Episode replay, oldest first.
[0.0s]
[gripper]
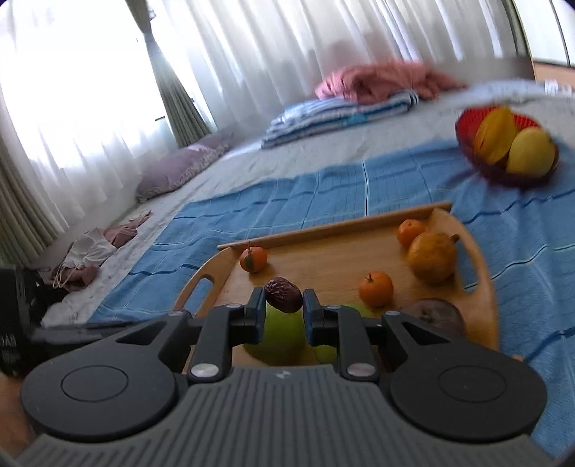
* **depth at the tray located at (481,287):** 187 millimeters
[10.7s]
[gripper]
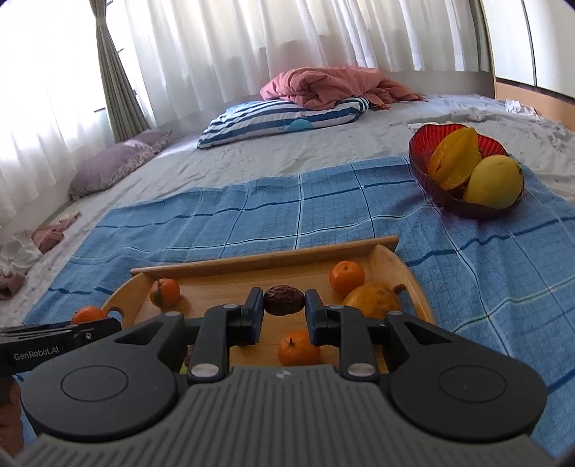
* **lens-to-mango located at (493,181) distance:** 284 millimeters
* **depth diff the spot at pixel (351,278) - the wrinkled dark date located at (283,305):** 116 millimeters
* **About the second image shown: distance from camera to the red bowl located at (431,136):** 407 millimeters
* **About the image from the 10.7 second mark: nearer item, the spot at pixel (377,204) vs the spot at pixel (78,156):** the spot at pixel (377,204)
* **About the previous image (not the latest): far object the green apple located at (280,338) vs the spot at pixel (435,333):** the green apple located at (280,338)
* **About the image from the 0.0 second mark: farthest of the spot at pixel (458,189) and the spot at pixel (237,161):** the spot at pixel (237,161)
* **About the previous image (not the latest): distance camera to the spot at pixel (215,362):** 60 millimeters
